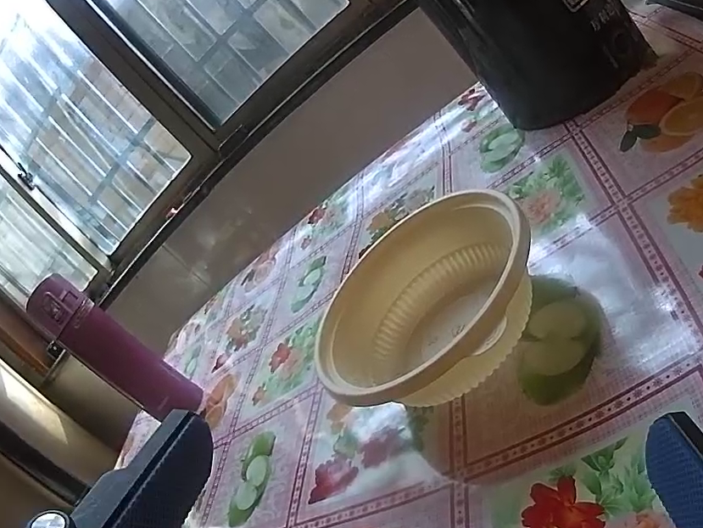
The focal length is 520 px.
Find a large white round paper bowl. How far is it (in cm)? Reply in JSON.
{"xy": [429, 312], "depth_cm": 33.8}
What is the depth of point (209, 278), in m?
1.48
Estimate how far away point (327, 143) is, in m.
1.26
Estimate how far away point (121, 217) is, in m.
1.62
